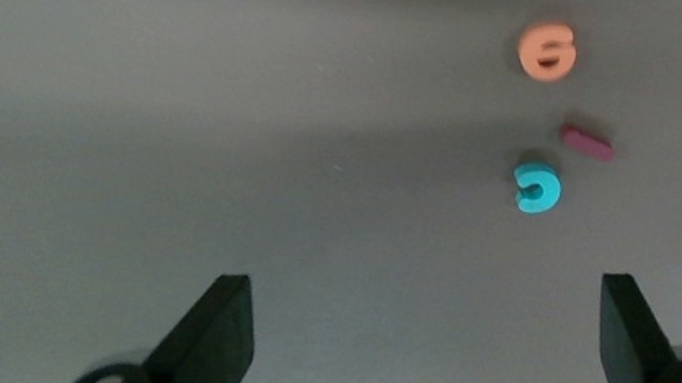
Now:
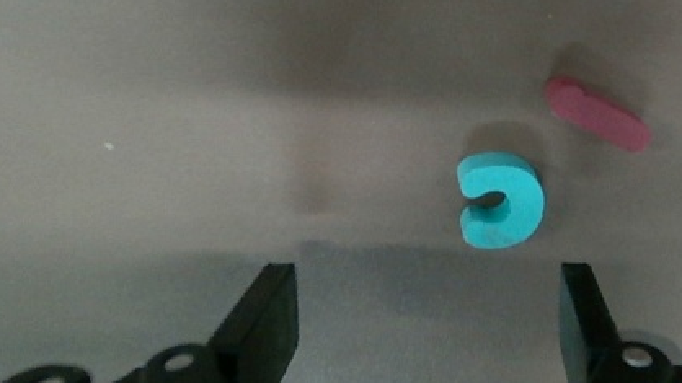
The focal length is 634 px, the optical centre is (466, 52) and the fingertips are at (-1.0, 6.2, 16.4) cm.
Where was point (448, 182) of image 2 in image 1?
[509, 178]
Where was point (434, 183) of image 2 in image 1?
[502, 177]
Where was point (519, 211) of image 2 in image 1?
[548, 193]
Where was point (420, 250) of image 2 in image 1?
[494, 213]
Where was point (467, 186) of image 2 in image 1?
[521, 181]
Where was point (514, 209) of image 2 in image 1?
[545, 192]
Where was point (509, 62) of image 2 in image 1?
[542, 118]
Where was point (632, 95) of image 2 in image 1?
[605, 132]
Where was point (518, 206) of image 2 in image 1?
[547, 191]
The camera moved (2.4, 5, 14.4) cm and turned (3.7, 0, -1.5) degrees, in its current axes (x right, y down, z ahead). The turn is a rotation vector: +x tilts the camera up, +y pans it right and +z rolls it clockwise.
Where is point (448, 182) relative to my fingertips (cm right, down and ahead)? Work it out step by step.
In image 1: (509, 178)
Lens distortion: small
With the camera's turn undone = (509, 178) rotated by (-3.7, 0, 1.5) degrees = (506, 222)
Shift in x = 506 - 448 = 58 px
Pixels from centre = 506 - 466 = 40 px
Depth = (focal length * move right - pixels from centre * move ahead) / shift = (634 * 2.4 - 40 * 14.4) / 58 = (1521.6 - 576) / 58 = 945.6 / 58 = 16.3 cm
Right of the camera = (x - centre x) * depth / focal length = (448 - 466) * 16.3 / 634 = -0.5 cm
Down from the camera = (y - centre y) * depth / focal length = (182 - 52) * 16.3 / 634 = 3.3 cm
From the fingertips = (right, down, depth) - fingertips = (-0.5, 3.3, 16.3) - (-1.0, 6.2, 16.4) = (0.5, -2.9, -0.1) cm
Between the fingers? no
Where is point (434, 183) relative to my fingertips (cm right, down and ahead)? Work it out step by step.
In image 1: (502, 177)
Lens distortion: small
With the camera's turn undone = (502, 177) rotated by (-3.7, 0, 1.5) degrees = (499, 221)
Shift in x = 499 - 434 = 65 px
Pixels from centre = 499 - 466 = 33 px
Depth = (focal length * move right - pixels from centre * move ahead) / shift = (634 * 2.4 - 33 * 14.4) / 65 = (1521.6 - 475.2) / 65 = 1046.4 / 65 = 16.1 cm
Right of the camera = (x - centre x) * depth / focal length = (434 - 466) * 16.1 / 634 = -0.8 cm
Down from the camera = (y - centre y) * depth / focal length = (183 - 52) * 16.1 / 634 = 3.3 cm
From the fingertips = (right, down, depth) - fingertips = (-0.8, 3.3, 16.1) - (-1.0, 6.2, 16.4) = (0.2, -2.9, -0.3) cm
Between the fingers? no
